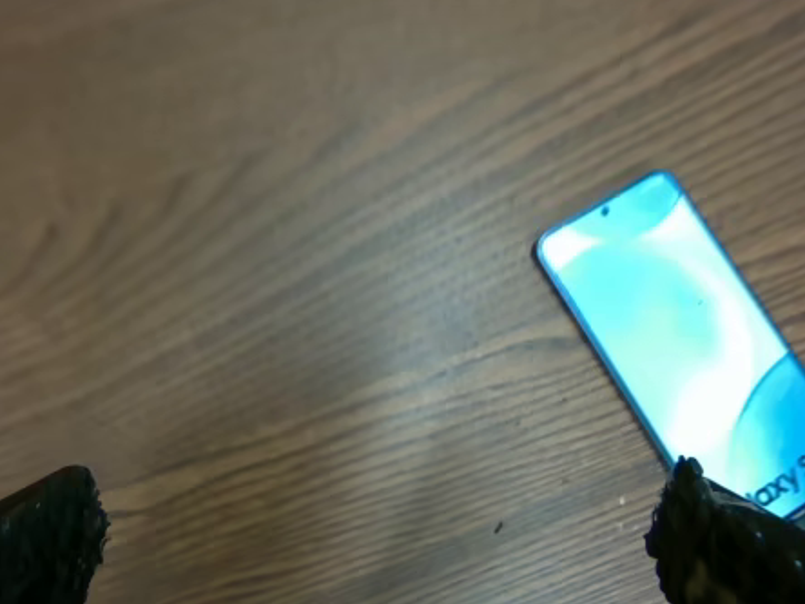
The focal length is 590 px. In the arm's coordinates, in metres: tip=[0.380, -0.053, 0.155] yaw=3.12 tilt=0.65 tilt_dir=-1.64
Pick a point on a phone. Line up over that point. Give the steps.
Phone: at (724, 398)
Where the gripper would land: (371, 443)
Error right in the image ≈ 0.152 m
Error up in the image ≈ 0.020 m
Image right, in the arm's axes = (cos(yaw), sin(yaw)) = (cos(3.12), sin(3.12)) = (-1.000, 0.022)
Image up, in the arm's axes = (-sin(yaw), cos(yaw)) = (-0.022, -1.000)
Move = error right * image right + error up * image up = 0.152 * (-1.000, 0.022) + 0.020 * (-0.022, -1.000) = (-0.152, -0.017) m
Goal = tip + move = (0.380, -0.053) + (-0.152, -0.017) = (0.228, -0.070) m
Distance to move = sqrt((-0.152)^2 + (-0.017)^2) = 0.153 m
Already lined up (within 0.02 m)? 0.153 >= 0.02, so no
